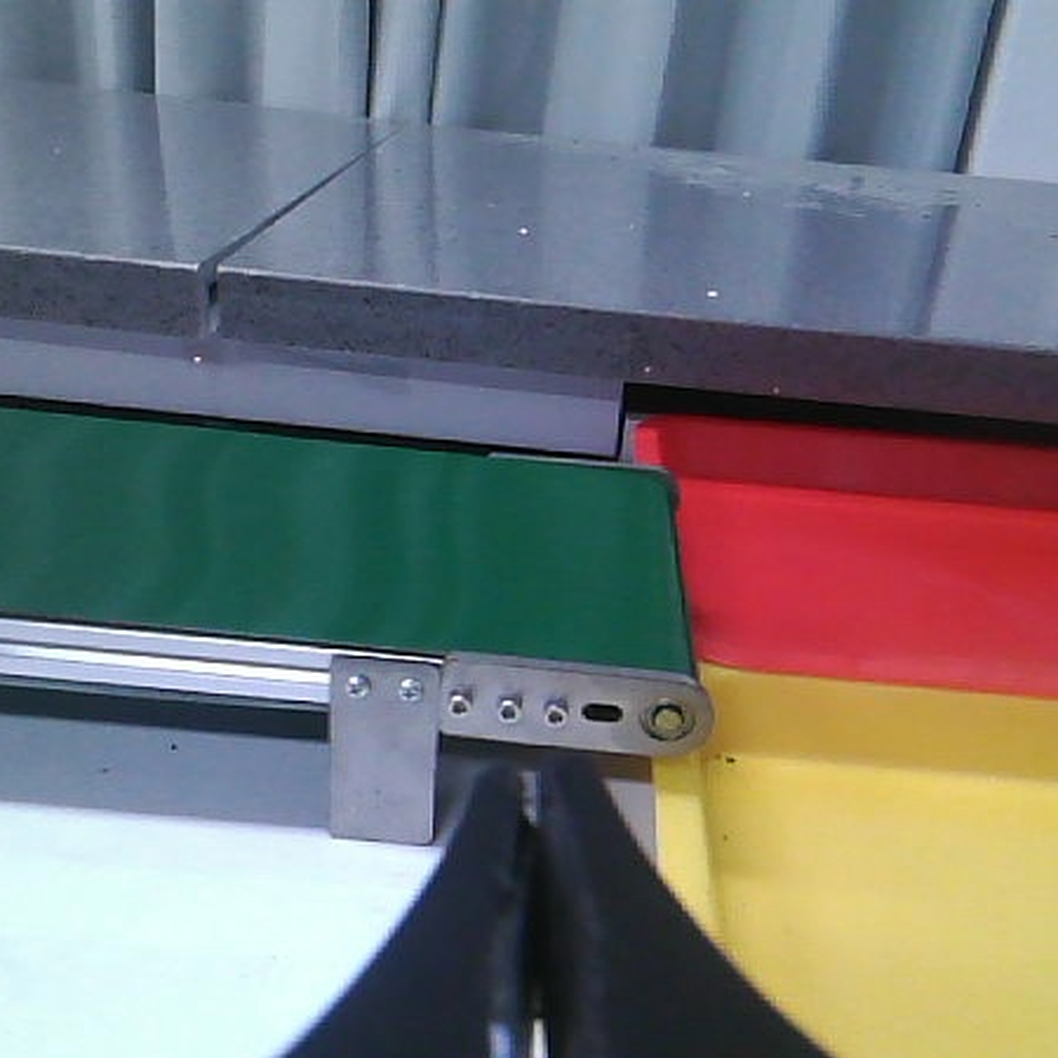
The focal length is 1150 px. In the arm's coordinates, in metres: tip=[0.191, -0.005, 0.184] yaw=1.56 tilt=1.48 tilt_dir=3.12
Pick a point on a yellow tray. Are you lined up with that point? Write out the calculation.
Yellow tray: pixel (983, 920)
Spot straight below the gripper: below the image
Offset right in the image ≈ 0.138 m
Offset up in the image ≈ 0.178 m
Image right, in the arm's axes = (cos(yaw), sin(yaw)) = (cos(1.56), sin(1.56)) = (0.011, 1.000)
Image up, in the arm's axes = (-sin(yaw), cos(yaw)) = (-1.000, 0.011)
Move = offset right · image right + offset up · image up = 0.138 · (0.011, 1.000) + 0.178 · (-1.000, 0.011) = (-0.176, 0.140) m
Goal = tip + move = (0.191, -0.005) + (-0.176, 0.140) = (0.015, 0.135) m
Length of the move = √((-0.176)² + 0.140²) = 0.225 m
Lined up (within 0.02 m)? 0.225 ≥ 0.02, so no
